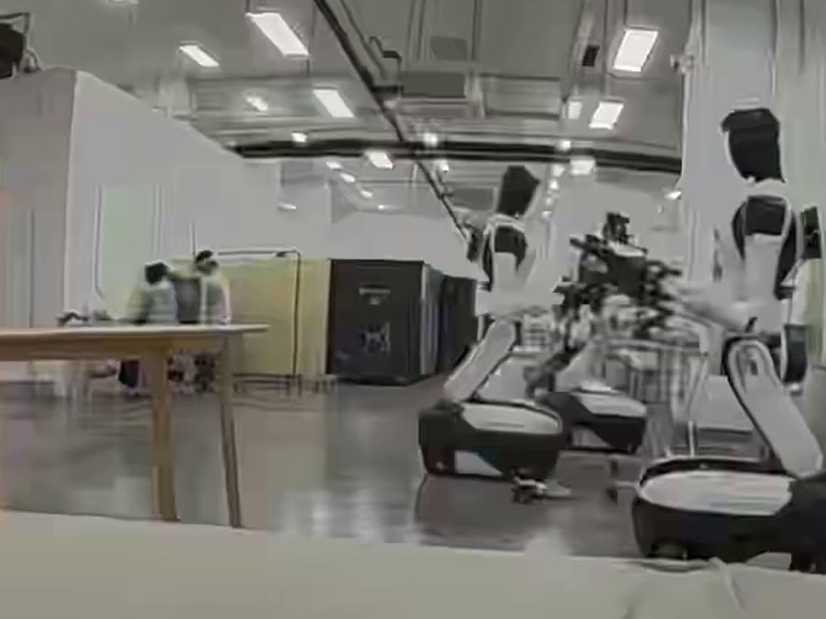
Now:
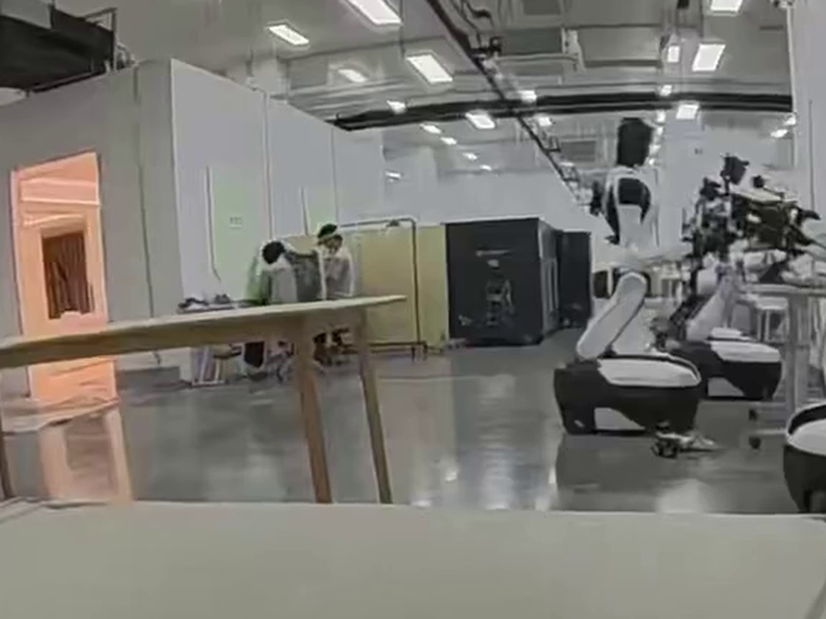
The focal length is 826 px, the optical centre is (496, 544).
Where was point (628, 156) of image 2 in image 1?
[509, 204]
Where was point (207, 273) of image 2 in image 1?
[91, 289]
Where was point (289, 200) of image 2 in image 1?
[180, 223]
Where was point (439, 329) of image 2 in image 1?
[315, 364]
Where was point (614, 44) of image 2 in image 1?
[516, 95]
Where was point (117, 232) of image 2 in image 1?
[6, 239]
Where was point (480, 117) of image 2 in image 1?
[378, 156]
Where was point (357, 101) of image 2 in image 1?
[260, 129]
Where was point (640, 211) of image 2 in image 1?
[515, 260]
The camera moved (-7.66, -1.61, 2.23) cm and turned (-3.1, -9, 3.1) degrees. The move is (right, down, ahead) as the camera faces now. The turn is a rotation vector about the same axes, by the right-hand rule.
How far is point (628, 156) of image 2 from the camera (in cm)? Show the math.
In image 1: (509, 204)
Lens distortion: too large to triangulate
Estimated depth ≈ 371.0 cm
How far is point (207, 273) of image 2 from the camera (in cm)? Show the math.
In image 1: (91, 289)
Lens distortion: too large to triangulate
Estimated depth ≈ 710.8 cm
